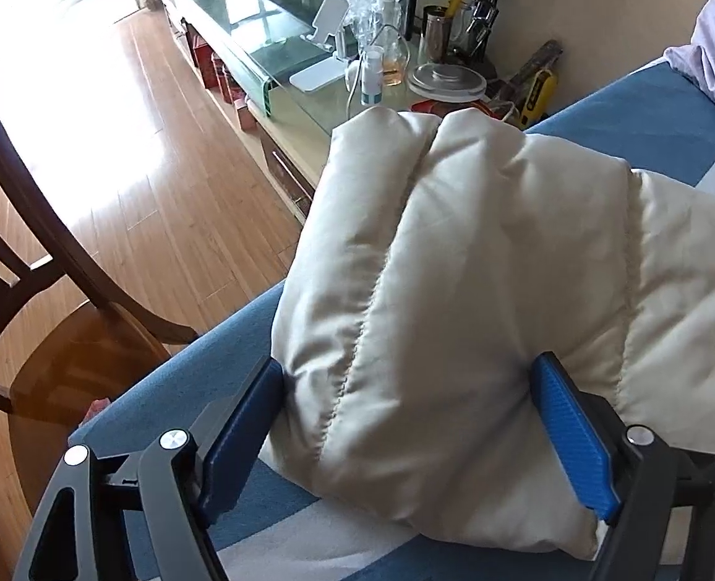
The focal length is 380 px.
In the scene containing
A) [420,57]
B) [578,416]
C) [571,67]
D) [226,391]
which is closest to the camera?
[578,416]

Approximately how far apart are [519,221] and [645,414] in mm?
79

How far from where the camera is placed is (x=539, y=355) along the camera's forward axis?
0.102 meters

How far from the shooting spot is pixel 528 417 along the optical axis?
10.1 centimetres

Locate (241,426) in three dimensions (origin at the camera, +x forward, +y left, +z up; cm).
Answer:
(8.6, 2.9, -3.3)

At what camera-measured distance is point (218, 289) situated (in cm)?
107.4

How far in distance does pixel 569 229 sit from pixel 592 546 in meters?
0.108

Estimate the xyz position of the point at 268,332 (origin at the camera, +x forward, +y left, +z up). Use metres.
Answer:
(0.144, 0.034, -0.016)

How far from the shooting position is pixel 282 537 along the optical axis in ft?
0.354

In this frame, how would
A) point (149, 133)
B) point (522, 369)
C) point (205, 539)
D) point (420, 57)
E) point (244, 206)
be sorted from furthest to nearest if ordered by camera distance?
1. point (149, 133)
2. point (244, 206)
3. point (420, 57)
4. point (522, 369)
5. point (205, 539)

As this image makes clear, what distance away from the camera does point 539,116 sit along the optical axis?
1.876ft

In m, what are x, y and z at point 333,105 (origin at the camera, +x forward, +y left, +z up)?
(0.616, 0.049, 0.324)

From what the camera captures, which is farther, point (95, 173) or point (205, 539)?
point (95, 173)

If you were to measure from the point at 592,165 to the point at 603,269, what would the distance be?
47 millimetres

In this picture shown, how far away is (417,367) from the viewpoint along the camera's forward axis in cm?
9.4

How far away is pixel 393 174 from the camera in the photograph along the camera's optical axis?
0.116 m

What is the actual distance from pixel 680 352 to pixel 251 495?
15.8 cm

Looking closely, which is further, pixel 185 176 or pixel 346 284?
pixel 185 176

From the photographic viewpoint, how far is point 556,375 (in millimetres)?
92

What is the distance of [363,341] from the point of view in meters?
0.098

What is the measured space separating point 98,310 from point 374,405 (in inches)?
23.54

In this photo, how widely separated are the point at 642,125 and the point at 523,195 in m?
0.170

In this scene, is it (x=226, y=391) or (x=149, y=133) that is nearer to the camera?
(x=226, y=391)
